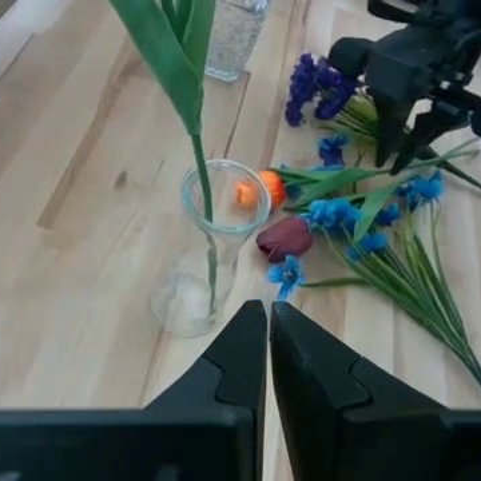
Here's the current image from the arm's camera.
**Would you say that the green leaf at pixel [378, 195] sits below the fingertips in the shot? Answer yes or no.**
No.

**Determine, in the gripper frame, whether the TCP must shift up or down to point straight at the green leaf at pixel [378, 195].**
Down.

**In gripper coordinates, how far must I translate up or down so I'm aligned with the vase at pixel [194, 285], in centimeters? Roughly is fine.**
9 centimetres down.

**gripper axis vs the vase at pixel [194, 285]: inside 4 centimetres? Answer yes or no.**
No.

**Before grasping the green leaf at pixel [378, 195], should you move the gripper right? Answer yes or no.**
Yes.

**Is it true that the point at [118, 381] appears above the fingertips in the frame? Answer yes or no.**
No.

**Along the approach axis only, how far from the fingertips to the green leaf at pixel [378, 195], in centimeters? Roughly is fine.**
26 centimetres.

